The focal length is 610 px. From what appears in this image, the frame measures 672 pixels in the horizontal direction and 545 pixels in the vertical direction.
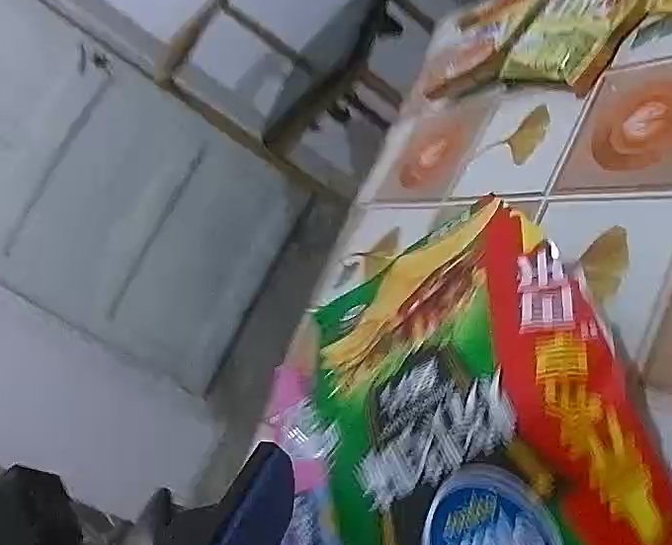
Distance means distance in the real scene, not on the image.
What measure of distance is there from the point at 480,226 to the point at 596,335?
0.086 m

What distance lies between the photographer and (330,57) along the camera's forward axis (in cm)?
126.5

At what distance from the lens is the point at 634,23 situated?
1.094ft

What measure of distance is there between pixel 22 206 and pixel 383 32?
3.916ft

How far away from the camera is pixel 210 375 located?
6.687ft

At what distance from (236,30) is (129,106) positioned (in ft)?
1.507

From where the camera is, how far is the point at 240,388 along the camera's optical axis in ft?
6.269

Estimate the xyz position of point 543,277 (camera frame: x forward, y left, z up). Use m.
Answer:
(0.207, -0.074, -0.002)

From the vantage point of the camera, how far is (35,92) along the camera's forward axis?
65.99 inches

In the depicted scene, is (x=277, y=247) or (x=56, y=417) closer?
(x=56, y=417)

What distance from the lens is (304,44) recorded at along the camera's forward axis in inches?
65.39

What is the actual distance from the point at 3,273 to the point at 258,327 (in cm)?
87.5

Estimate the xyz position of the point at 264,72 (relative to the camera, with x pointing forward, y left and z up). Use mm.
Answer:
(1670, 223, 566)

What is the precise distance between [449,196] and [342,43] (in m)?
0.951

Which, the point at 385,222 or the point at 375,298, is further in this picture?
the point at 385,222

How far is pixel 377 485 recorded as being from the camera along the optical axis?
22.3cm

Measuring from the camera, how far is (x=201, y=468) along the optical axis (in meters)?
1.956

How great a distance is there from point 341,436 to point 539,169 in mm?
200

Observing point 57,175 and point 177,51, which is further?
point 57,175

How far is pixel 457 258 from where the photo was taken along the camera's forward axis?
25.0 centimetres

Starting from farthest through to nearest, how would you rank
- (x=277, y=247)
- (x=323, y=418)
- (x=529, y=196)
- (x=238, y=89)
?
(x=277, y=247) → (x=238, y=89) → (x=529, y=196) → (x=323, y=418)

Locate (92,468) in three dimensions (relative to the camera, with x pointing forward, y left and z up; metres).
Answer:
(1.768, 0.809, -0.602)

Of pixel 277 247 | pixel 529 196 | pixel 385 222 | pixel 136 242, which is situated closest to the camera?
pixel 529 196
